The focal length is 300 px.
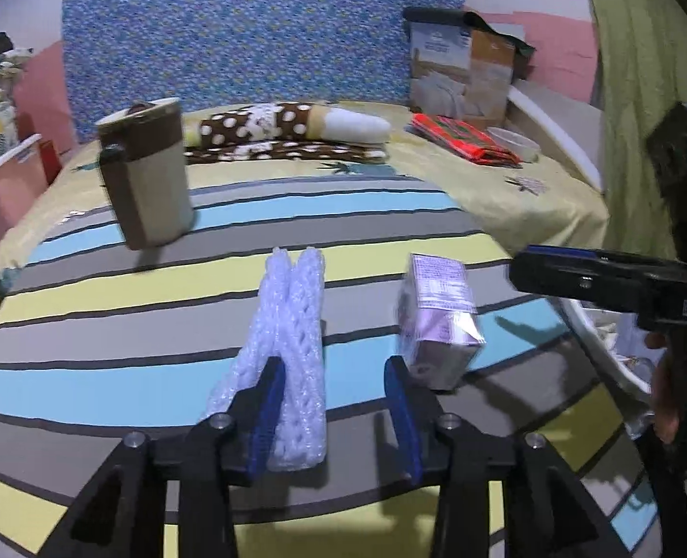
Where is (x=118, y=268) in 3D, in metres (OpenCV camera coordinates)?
(-0.215, -0.012, 0.226)

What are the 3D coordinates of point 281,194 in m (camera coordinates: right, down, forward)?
(-0.073, -0.102, 0.341)

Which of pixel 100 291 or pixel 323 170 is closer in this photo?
pixel 100 291

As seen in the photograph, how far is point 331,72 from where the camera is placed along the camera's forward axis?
1126 mm

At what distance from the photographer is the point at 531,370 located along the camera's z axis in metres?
0.183

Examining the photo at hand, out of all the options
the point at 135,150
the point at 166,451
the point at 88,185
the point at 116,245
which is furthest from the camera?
the point at 88,185

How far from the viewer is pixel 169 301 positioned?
0.204 metres

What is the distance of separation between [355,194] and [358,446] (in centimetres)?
28.7

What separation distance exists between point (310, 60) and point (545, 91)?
104.6 centimetres

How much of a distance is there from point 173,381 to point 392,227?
247mm

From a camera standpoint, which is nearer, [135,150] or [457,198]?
[135,150]

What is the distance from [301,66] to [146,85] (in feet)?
2.257

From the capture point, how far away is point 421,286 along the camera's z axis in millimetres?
170

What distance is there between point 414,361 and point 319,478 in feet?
0.265

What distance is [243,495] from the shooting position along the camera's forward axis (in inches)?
4.45

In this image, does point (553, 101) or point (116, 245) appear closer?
point (116, 245)

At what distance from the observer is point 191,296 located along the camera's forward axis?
211 mm

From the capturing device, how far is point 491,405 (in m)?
0.162

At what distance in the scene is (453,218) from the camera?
33.6 centimetres

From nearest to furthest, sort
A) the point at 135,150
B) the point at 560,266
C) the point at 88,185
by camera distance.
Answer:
the point at 560,266, the point at 135,150, the point at 88,185

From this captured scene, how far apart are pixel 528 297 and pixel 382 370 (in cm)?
16.9

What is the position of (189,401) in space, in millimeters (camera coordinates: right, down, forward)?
(-90, 72, 148)

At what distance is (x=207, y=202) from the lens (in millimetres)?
320
